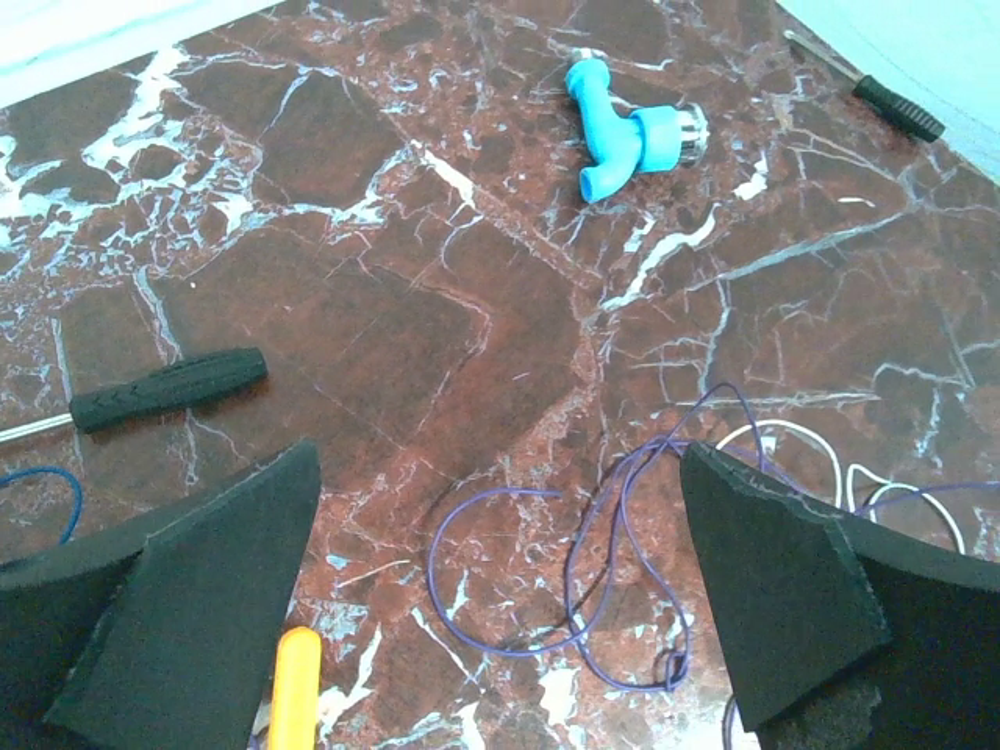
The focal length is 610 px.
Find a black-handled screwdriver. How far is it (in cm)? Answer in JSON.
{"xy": [894, 108], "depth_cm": 46.7}
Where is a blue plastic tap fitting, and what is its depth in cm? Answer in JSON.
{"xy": [658, 139], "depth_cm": 35.6}
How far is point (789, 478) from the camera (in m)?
0.32
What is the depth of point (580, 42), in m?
0.42
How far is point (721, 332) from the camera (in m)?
0.35
